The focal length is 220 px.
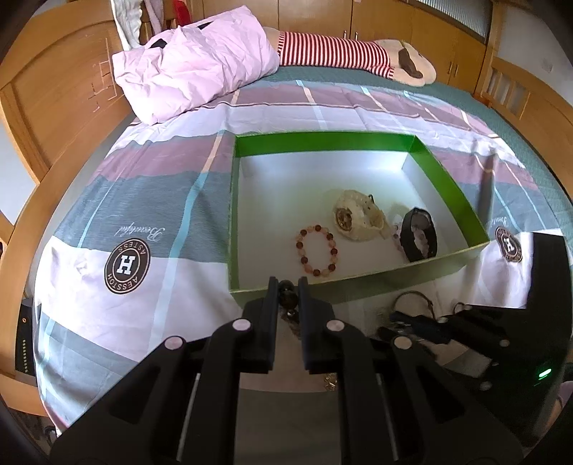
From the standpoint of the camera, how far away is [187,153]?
0.358m

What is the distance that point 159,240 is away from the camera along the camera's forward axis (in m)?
0.252

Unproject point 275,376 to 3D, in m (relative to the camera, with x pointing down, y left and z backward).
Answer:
(0.135, 0.009, -0.167)

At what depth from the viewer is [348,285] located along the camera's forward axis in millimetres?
165

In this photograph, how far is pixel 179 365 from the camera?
0.057 m

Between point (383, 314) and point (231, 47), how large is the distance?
753 millimetres

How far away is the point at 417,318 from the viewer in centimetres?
14.9

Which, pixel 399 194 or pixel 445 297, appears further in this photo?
pixel 399 194

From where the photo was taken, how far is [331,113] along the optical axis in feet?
1.493

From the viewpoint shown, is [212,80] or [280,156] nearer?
[280,156]

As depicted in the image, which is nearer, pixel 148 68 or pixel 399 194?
pixel 399 194

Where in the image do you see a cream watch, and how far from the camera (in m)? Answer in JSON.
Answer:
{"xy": [358, 216], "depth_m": 0.228}

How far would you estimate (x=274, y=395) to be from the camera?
15.6 centimetres

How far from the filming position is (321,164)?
311mm

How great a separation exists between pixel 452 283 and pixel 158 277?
359 millimetres

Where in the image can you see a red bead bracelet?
[317, 250]

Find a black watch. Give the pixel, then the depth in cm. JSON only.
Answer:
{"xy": [419, 233], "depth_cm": 25.5}

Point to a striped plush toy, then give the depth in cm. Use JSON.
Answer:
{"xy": [333, 50], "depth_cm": 70.6}

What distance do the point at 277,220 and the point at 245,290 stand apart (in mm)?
134

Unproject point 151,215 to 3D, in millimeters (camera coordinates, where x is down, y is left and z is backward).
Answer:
(-17, 193, -275)

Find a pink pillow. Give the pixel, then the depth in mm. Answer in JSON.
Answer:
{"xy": [193, 68], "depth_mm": 431}

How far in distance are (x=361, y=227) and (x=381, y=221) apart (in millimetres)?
38

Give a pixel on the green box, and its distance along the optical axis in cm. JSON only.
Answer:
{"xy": [358, 138], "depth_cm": 28.1}
